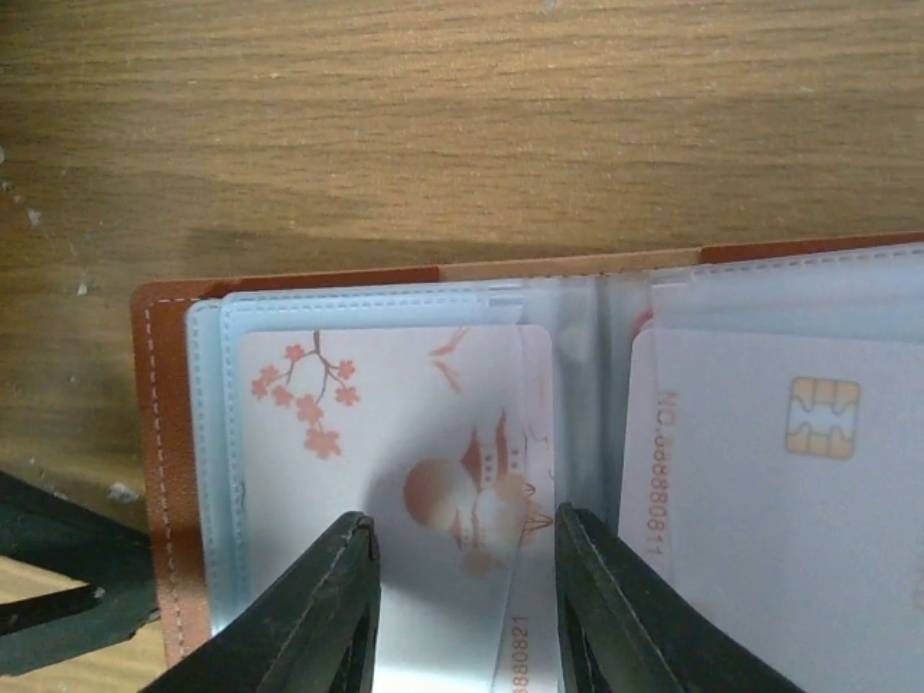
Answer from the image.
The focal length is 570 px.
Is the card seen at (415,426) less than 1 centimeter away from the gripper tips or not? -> Nope.
